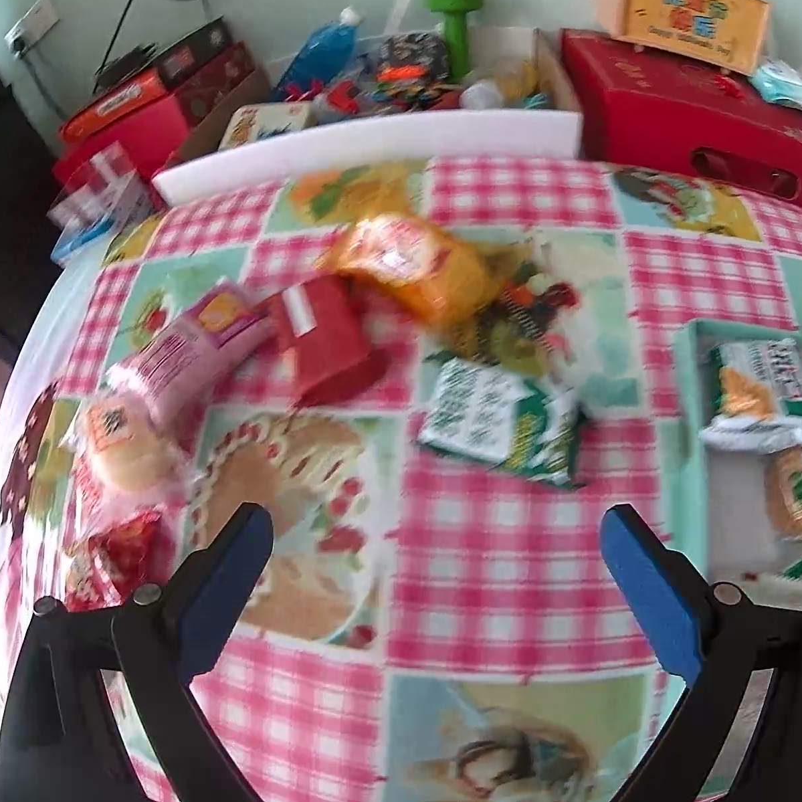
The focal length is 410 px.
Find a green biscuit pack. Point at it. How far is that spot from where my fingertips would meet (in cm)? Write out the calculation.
Where the fingertips would meet: at (432, 500), depth ≈ 13.1 cm
Green biscuit pack: at (499, 425), depth ≈ 16.9 cm
Forward = object depth − fingertip depth = 16.9 − 13.1 = 3.8 cm
Right of the fingertips ≈ 2.8 cm
Down from the fingertips ≈ -2.2 cm
Straight-line distance = √(forward² + right² + down²) = √(3.8² + 2.8² + (-2.2)²) = 5.2 cm
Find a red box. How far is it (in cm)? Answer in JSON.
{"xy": [322, 348], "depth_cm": 19.6}
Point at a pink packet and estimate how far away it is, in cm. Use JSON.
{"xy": [188, 354], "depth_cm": 18.7}
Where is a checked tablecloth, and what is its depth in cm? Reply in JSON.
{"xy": [503, 569], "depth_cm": 16.7}
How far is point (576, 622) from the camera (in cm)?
15.2
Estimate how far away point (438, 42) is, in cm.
37.7
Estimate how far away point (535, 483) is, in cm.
18.2
